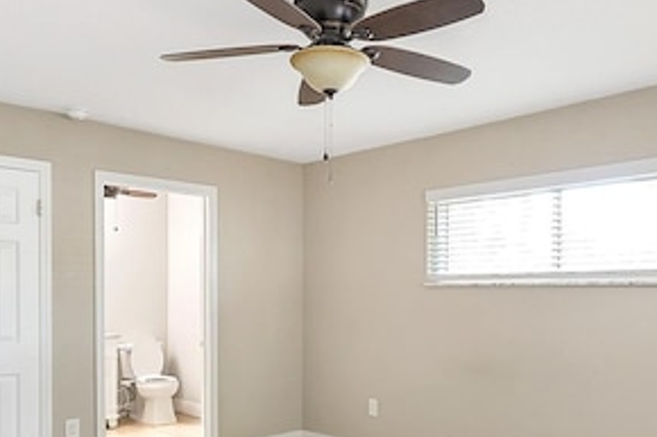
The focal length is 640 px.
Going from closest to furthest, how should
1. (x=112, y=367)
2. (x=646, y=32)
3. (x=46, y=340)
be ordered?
(x=646, y=32) → (x=46, y=340) → (x=112, y=367)

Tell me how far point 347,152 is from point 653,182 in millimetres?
2397

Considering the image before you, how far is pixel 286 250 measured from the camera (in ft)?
17.9

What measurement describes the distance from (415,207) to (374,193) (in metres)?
0.43

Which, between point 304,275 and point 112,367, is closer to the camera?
point 304,275

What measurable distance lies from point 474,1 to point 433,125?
2.33 m

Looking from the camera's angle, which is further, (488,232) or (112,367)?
(112,367)

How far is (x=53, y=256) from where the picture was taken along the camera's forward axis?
421 cm

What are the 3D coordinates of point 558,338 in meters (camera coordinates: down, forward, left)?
(0.73, 3.70, -1.39)

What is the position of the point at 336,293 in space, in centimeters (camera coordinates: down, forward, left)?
(63, 523, -8)

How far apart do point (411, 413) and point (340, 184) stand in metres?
1.91

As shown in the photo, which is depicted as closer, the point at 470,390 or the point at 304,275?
the point at 470,390

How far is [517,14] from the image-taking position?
106 inches

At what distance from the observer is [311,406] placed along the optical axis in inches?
210

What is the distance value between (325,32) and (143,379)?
522 centimetres

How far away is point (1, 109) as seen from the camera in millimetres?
4123

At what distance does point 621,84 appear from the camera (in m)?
3.46

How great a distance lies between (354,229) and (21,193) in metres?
2.29

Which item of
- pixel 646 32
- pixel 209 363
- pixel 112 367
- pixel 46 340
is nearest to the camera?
pixel 646 32

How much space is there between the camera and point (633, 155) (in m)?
3.49

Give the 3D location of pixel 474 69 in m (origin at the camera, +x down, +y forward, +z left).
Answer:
(-0.72, 3.32, -0.74)

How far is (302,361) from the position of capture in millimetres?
5447

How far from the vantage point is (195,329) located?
6994 millimetres
